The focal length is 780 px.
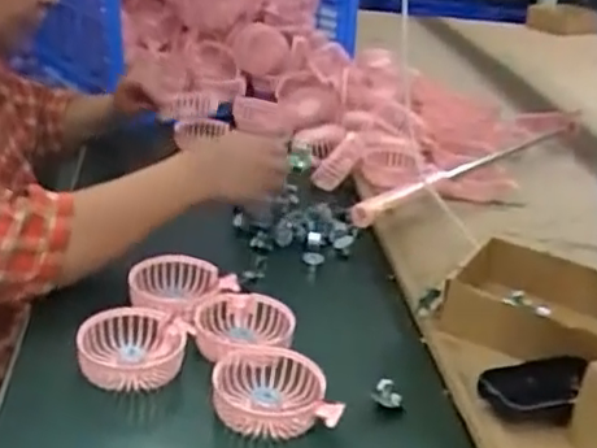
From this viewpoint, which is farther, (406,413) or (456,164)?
(456,164)

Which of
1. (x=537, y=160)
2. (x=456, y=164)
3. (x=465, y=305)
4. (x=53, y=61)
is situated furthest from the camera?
(x=53, y=61)

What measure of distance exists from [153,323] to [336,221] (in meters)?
0.292

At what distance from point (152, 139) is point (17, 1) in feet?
0.913

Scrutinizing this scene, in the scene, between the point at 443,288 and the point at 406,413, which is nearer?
the point at 406,413

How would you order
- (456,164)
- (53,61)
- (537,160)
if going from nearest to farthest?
(456,164)
(537,160)
(53,61)

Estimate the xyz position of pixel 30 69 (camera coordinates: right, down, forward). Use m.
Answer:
(-0.476, -0.274, 1.358)

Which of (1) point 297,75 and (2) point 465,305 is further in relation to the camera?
(1) point 297,75

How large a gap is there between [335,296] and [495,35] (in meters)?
1.130

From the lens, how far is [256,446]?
0.607 metres

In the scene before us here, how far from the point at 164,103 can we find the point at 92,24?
11.53 inches

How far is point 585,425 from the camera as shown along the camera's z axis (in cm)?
61.3

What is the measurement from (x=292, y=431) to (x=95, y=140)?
2.064 ft

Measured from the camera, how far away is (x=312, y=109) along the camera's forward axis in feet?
4.112

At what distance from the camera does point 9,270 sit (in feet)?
2.273

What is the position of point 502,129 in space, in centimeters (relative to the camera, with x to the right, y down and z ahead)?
(32.5, -15.1, 124.3)

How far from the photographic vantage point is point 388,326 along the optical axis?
2.621 feet

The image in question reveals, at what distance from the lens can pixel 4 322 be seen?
0.857 m

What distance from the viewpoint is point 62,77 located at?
1329 mm

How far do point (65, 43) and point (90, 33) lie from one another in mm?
78

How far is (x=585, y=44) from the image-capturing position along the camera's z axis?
5.580 ft

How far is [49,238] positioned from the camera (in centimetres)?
71.8

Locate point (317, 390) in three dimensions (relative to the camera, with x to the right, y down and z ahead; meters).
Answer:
(0.015, 0.132, 0.623)
